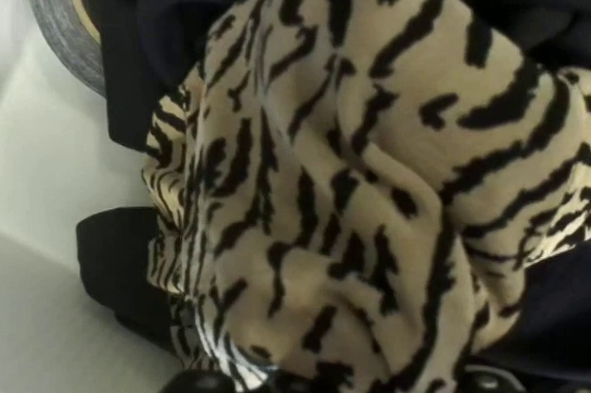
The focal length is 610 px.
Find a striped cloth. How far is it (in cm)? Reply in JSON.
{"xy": [341, 244], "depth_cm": 12.8}
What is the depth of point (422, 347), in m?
0.120
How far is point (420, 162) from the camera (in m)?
0.120
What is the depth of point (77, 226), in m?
0.315
